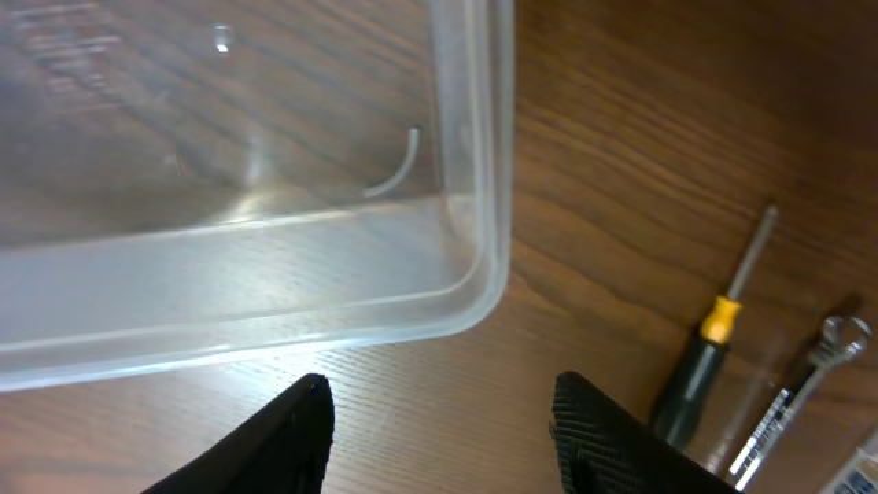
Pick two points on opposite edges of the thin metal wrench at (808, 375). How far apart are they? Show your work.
Actual size ≈ 11.3 cm
Edge pixels: (730, 467), (857, 319)
Size in pixels = √((857 - 730)² + (467 - 319)²) = 195 px
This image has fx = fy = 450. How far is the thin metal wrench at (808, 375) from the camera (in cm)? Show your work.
Distance = focal length × actual size / size in pixels = 450 × 11.3 / 195 = 26.1 cm
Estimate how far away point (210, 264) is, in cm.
21.8
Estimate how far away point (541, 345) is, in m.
0.242
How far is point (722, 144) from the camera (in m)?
0.209
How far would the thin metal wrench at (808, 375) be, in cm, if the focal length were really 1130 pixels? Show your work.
Distance = focal length × actual size / size in pixels = 1130 × 11.3 / 195 = 65.5 cm
